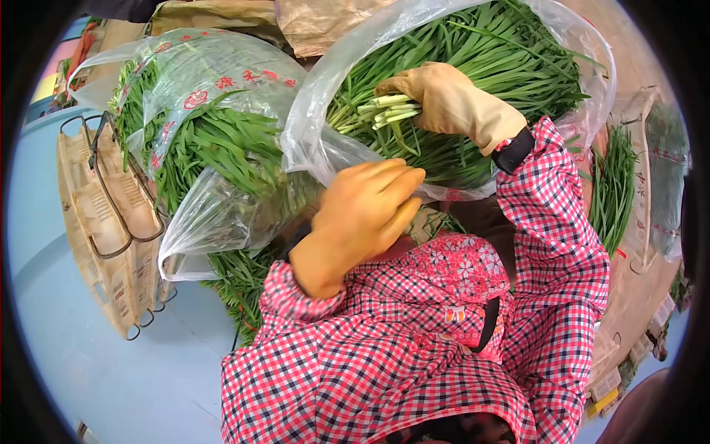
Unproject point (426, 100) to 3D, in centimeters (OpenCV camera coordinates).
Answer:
(7.7, -13.4, 20.4)

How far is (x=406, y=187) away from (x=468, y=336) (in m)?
0.252

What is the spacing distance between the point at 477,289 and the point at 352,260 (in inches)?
8.62

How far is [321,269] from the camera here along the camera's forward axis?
9.37 inches

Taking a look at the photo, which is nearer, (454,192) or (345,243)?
(345,243)

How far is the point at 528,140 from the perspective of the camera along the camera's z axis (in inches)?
6.91

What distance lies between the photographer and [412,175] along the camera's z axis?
0.743 feet

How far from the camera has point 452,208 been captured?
55.1 centimetres

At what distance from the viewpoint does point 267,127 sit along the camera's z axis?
0.304 meters

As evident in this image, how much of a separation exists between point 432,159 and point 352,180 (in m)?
0.244

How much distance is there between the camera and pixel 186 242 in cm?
23.3

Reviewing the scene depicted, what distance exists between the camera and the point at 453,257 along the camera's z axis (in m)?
0.335

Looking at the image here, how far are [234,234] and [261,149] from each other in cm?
12.1

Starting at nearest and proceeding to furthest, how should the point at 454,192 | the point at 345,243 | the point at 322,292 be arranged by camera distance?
the point at 345,243 < the point at 322,292 < the point at 454,192

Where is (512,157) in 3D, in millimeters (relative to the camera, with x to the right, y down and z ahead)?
(160, -71, 181)

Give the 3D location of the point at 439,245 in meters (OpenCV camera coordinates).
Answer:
(0.158, 0.033, 0.397)

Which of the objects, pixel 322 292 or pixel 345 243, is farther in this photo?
pixel 322 292

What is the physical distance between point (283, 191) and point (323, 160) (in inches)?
6.00

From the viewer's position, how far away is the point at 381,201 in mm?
206

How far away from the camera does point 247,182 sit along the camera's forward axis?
10.26 inches

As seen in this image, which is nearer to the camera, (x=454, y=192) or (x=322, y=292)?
(x=322, y=292)

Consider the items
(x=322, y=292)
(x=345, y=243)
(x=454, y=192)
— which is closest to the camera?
(x=345, y=243)

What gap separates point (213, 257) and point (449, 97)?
15.97 inches
